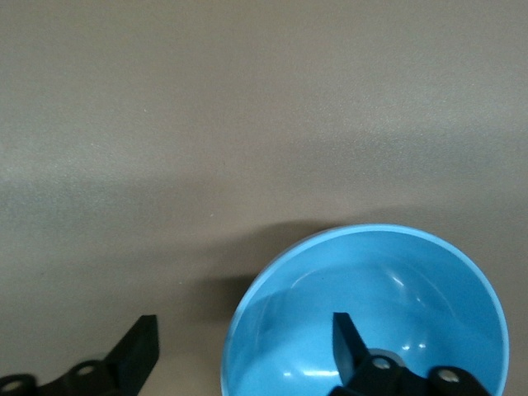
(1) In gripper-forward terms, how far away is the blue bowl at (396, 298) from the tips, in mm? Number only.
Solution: 28
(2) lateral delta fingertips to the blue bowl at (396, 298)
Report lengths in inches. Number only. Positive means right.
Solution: 3.5
